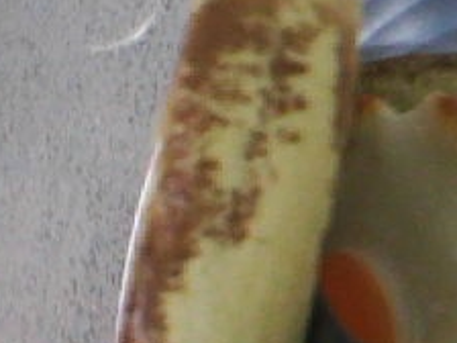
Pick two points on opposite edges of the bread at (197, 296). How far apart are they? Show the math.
Actual size ≈ 1.8 cm
Edges: (124, 281), (306, 319)
Size in the image = sqrt((306 - 124)^2 + (319 - 281)^2) = 186 px
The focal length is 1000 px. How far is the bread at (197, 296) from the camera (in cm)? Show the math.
Depth = focal length * actual size / size in the image = 1000 * 1.8 / 186 = 9.7 cm
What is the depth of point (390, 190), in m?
0.182
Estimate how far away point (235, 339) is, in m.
0.095
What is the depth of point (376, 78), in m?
0.207
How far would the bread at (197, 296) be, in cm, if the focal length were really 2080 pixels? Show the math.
Depth = focal length * actual size / size in the image = 2080 * 1.8 / 186 = 20.1 cm
